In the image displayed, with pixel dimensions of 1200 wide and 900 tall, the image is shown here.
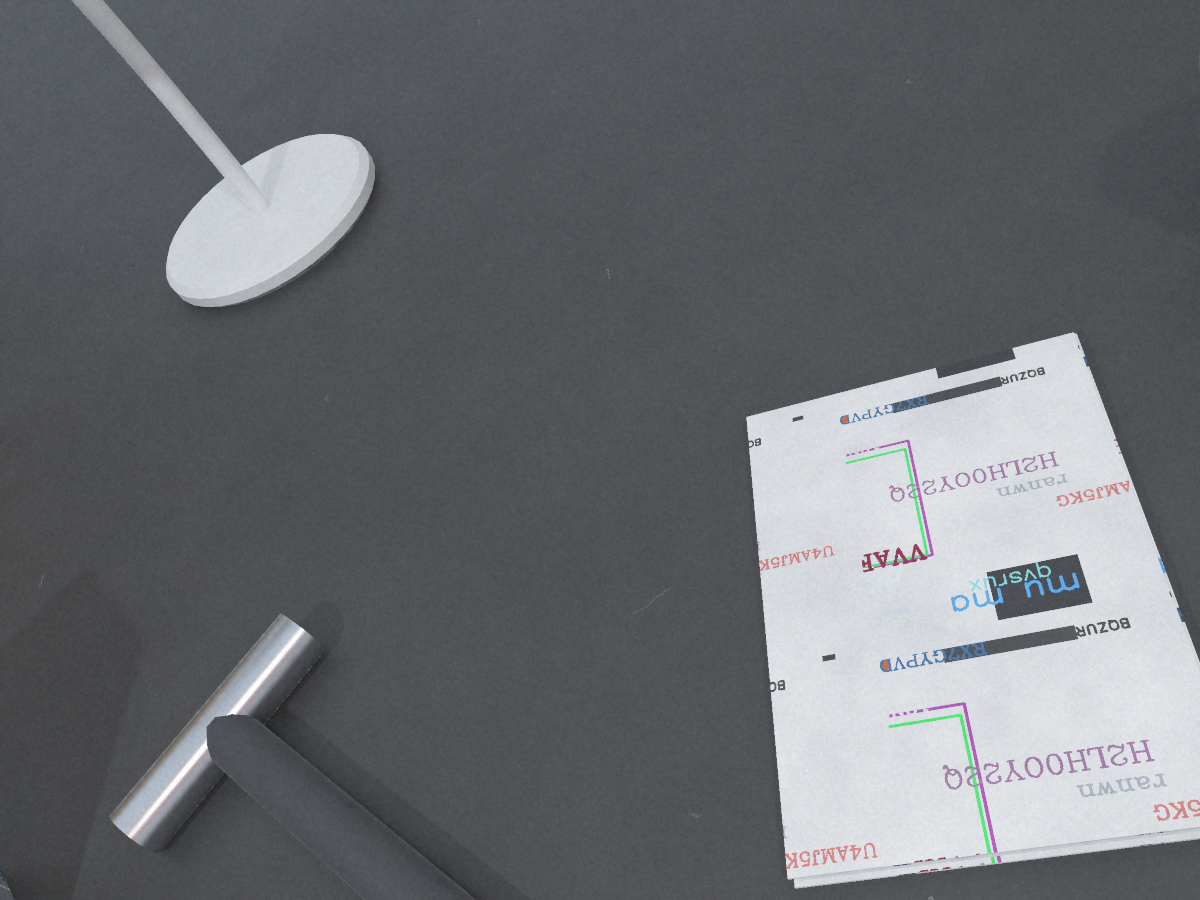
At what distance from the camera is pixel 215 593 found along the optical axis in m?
0.583

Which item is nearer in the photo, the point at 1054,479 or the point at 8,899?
the point at 1054,479

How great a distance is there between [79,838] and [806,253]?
44.5 centimetres

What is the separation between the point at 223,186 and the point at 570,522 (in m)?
0.484

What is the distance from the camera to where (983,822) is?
352mm

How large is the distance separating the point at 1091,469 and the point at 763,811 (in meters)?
0.174

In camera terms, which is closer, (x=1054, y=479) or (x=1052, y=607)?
(x=1052, y=607)

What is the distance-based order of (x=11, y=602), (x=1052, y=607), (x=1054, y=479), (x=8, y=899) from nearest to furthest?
(x=1052, y=607) < (x=1054, y=479) < (x=8, y=899) < (x=11, y=602)

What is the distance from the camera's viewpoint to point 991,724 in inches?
14.56

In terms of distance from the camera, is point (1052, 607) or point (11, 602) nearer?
point (1052, 607)

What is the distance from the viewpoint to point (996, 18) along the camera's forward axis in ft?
2.042

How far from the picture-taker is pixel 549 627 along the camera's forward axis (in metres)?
0.481

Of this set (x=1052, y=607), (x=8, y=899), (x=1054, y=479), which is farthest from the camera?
(x=8, y=899)

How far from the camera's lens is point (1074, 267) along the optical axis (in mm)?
490

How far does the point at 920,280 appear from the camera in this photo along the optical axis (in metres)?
0.521

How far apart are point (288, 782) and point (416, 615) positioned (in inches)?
3.78

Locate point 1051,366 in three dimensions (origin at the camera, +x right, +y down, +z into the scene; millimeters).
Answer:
(182, -34, 450)

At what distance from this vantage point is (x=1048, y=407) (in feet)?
1.437

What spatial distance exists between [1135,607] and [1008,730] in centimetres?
6.1

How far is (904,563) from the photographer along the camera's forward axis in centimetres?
42.0

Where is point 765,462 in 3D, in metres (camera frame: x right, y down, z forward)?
(0.071, 0.005, 0.478)

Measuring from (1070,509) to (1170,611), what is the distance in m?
0.052

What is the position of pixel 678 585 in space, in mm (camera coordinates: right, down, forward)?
(33, 57, 468)
